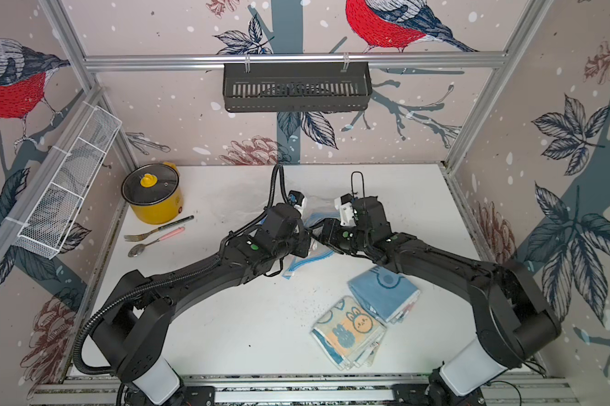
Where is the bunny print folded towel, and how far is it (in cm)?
(344, 319), 85.0 cm
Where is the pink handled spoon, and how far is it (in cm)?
(138, 248), 101.5 cm
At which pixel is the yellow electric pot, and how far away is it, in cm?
(153, 192), 100.0 cm
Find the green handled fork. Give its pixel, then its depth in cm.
(129, 238), 102.9 cm
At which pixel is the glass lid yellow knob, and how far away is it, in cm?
(152, 183), 100.4 cm
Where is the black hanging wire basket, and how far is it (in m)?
(246, 90), 0.948 m
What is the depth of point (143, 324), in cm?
43.9
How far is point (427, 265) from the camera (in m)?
0.588
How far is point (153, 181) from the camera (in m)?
1.006
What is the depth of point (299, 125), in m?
1.157
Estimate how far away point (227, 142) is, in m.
1.204
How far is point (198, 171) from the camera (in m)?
1.231
